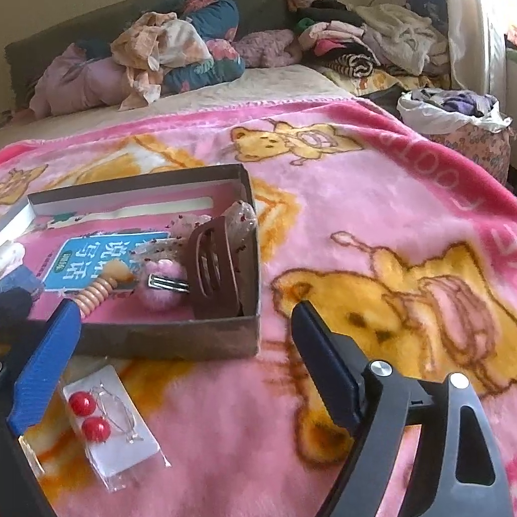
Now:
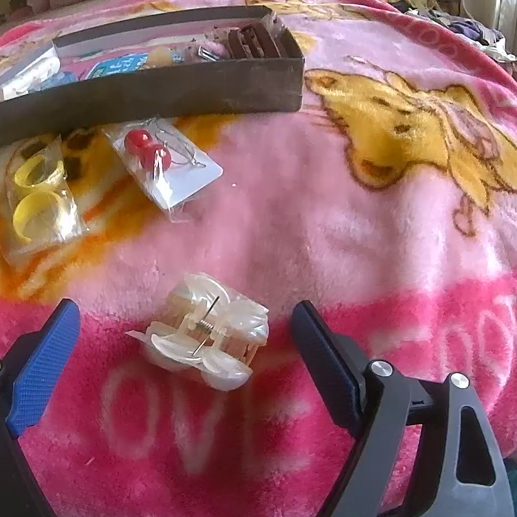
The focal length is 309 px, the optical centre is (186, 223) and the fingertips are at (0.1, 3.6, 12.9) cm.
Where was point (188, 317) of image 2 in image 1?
out of view
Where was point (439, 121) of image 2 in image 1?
[423, 343]
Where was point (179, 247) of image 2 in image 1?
[117, 507]
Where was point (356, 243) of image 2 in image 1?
out of view
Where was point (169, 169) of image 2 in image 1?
[108, 438]
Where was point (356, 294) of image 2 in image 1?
out of view
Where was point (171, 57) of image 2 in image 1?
[128, 269]
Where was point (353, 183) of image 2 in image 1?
[295, 460]
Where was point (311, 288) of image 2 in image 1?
out of view
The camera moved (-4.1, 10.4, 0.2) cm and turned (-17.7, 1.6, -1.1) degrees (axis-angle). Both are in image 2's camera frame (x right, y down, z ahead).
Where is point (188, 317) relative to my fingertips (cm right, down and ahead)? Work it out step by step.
Same point in image 1: out of view, so can't triangulate
Estimated depth ≈ 10.6 cm
Right of the camera ≈ 0.1 cm
Down from the camera ≈ 3.4 cm
Offset = (right, down, depth) - fingertips = (0.1, 3.4, 10.6) - (0.1, 3.6, 12.9) = (0.0, -0.2, -2.3) cm
If I closed now, would that point be between the fingertips? yes
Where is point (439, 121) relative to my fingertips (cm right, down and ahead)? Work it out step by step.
Same point in image 1: (423, 343)
Lens distortion: too large to triangulate
Estimated depth ≈ 15.6 cm
Right of the camera ≈ 18.2 cm
Down from the camera ≈ -7.3 cm
Offset = (right, down, depth) - fingertips = (18.2, -7.3, 15.6) - (0.1, 3.6, 12.9) = (18.1, -10.9, 2.7) cm
If I closed now, would that point be between the fingertips? no
